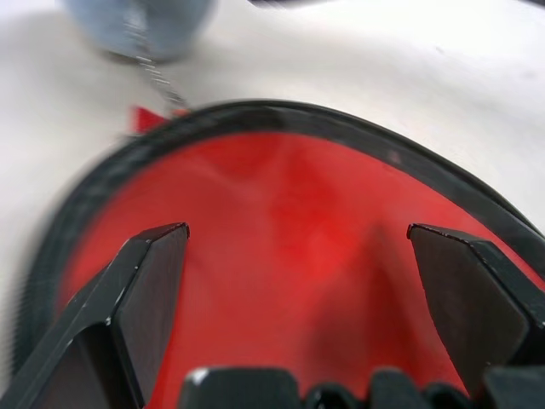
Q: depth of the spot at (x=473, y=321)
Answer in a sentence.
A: From the lens, the spot at (x=473, y=321) is about 72 mm away.
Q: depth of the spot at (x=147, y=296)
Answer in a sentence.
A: From the lens, the spot at (x=147, y=296) is about 70 mm away.
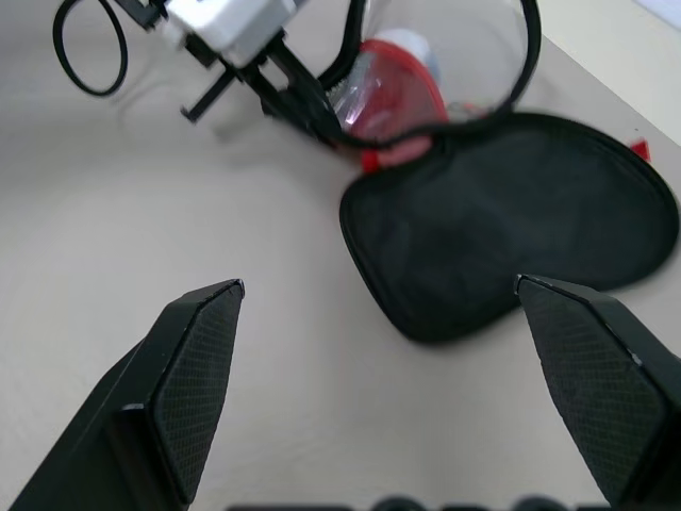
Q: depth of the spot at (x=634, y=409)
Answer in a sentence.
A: From the lens, the spot at (x=634, y=409) is about 64 mm away.
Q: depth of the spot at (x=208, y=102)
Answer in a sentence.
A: From the lens, the spot at (x=208, y=102) is about 291 mm away.
